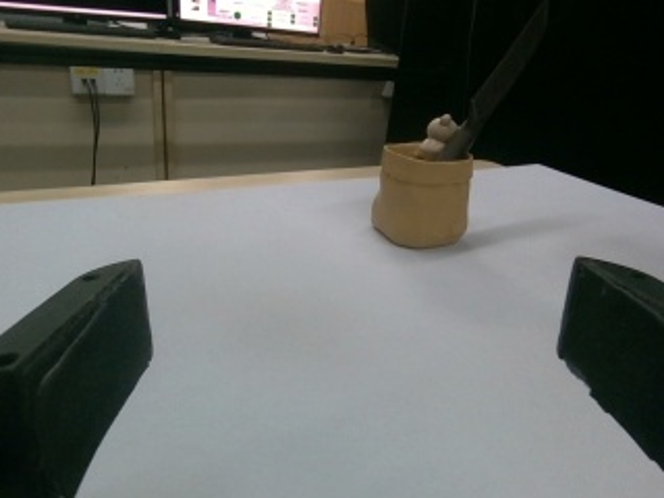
Comparing the spot at pixel (316,194) and the pouch at pixel (422,194), the smaller distance from the camera belongs to the pouch at pixel (422,194).
The direct distance between the comb at pixel (505,73) and the pouch at pixel (422,194) works out to 119 mm.
Measured from the camera, the spot at pixel (561,216) is 506 mm away.
The distance from the camera to the comb at pixel (505,73) is 370 mm.
